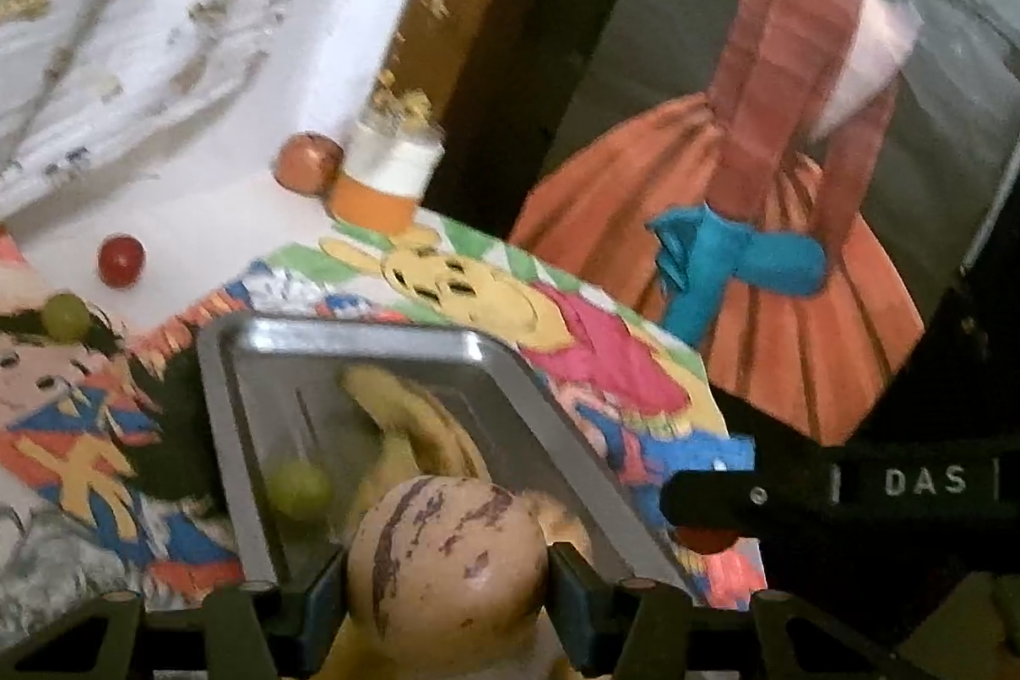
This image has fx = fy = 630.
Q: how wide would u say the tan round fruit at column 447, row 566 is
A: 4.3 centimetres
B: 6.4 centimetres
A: A: 4.3 centimetres
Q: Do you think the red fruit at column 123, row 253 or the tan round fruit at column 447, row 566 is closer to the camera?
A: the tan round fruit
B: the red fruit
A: A: the tan round fruit
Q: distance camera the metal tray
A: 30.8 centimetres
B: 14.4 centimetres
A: A: 30.8 centimetres
